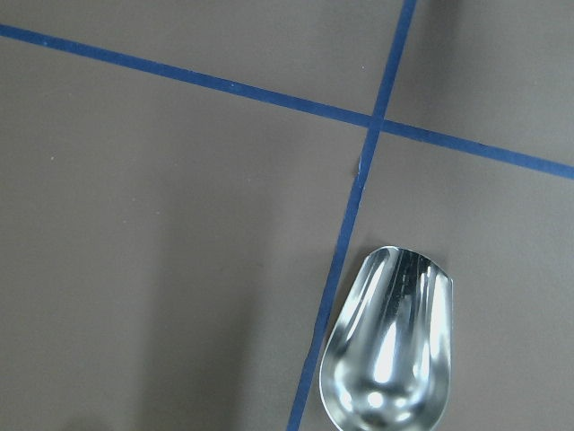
What is the distance between the camera and the surface at (559, 105)? (Unit: meters)
=> About 0.331 meters.
Give me the depth of the surface at (311, 123). (Unit: meters)
=> About 0.342 meters.
Q: distance between the surface at (85, 88) and the surface at (82, 340)? (Unit: meters)
=> About 0.216 meters.
I'd like to know the distance between the surface at (344, 300) and the surface at (221, 55). (Unit: meters)
=> About 0.227 meters.
What's the camera depth reading for the surface at (85, 88)? (Unit: meters)
=> About 0.350 meters.
Report the point-to-point distance between the surface at (311, 123) and the surface at (169, 162). (Unit: meters)
=> About 0.123 meters.
Camera distance of the surface at (169, 162)? (Unit: meters)
=> About 0.349 meters.
What distance is the surface at (344, 300) from the camera at? (Unit: meters)
=> About 0.346 meters.
